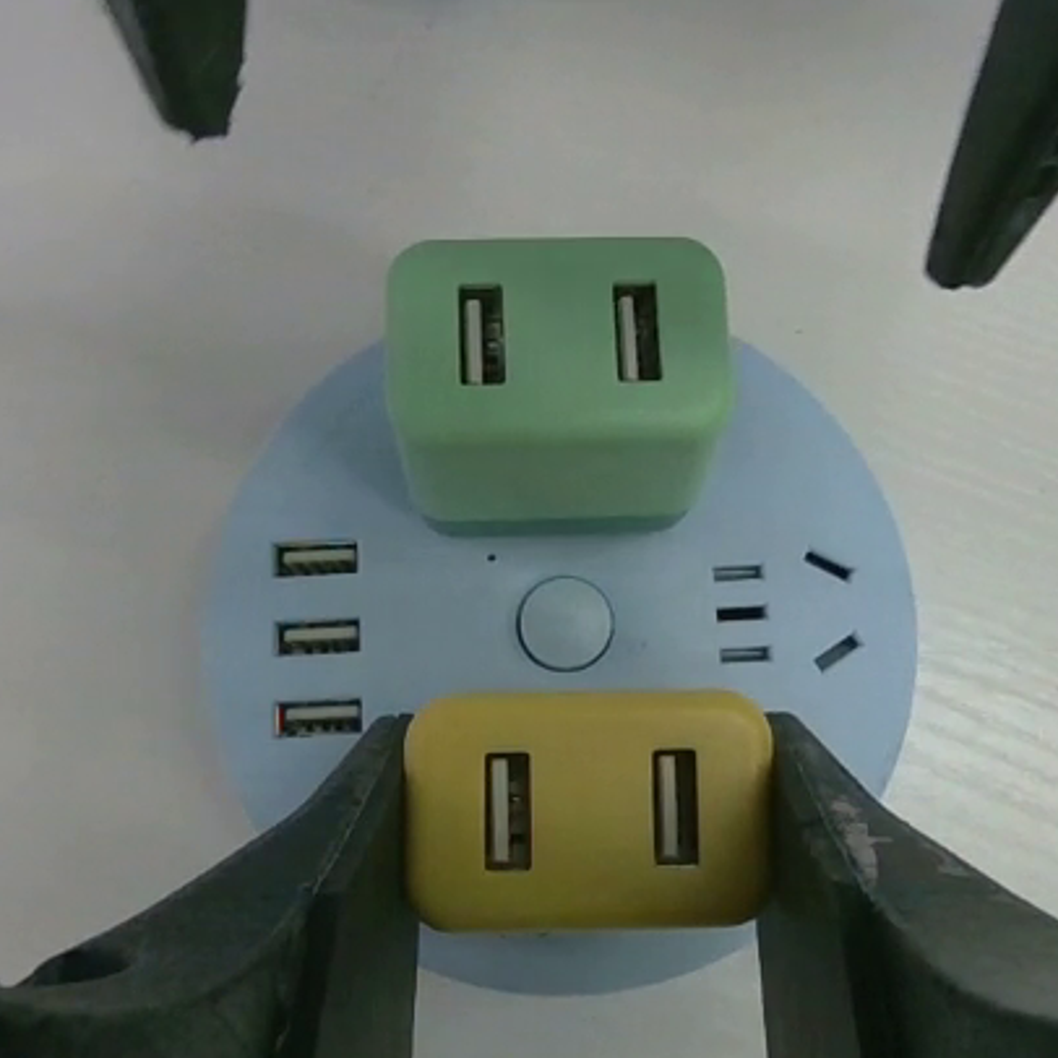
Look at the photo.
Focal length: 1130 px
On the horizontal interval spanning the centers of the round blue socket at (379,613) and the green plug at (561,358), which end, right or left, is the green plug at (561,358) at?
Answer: Right.
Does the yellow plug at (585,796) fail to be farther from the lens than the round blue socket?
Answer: Yes.
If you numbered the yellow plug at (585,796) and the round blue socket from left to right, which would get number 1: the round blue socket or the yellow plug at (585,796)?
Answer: The round blue socket.
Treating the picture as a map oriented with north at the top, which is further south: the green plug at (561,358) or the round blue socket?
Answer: The round blue socket.
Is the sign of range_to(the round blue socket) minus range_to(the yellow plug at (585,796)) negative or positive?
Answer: Positive.
